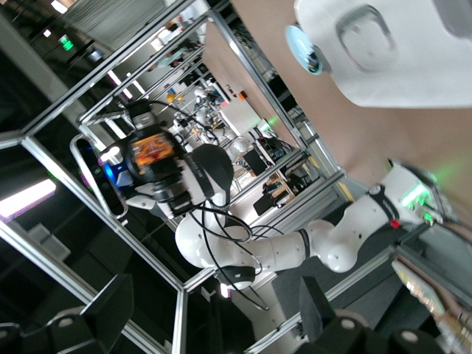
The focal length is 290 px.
With respect to the fingers, the switch @ (x=153, y=150) is located on the left.
Along the gripper's pointing direction, the switch @ (x=153, y=150) lies ahead of the fingertips by 21.1 cm.
Viewed through the wrist-mounted camera, the switch @ (x=153, y=150) is displaced vertically from the gripper's boresight by 7.1 cm up.
